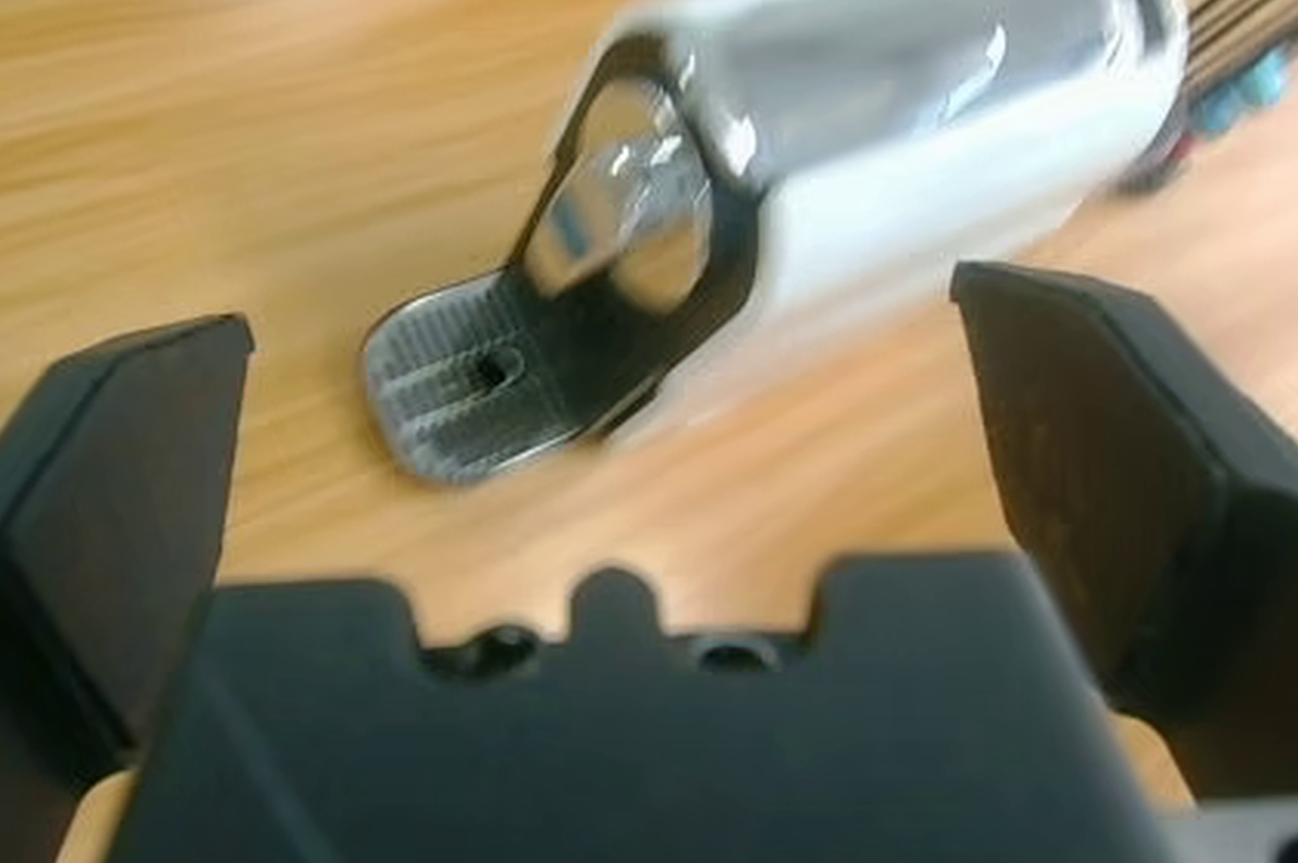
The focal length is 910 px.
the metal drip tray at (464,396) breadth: 3 in
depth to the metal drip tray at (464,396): 15 in
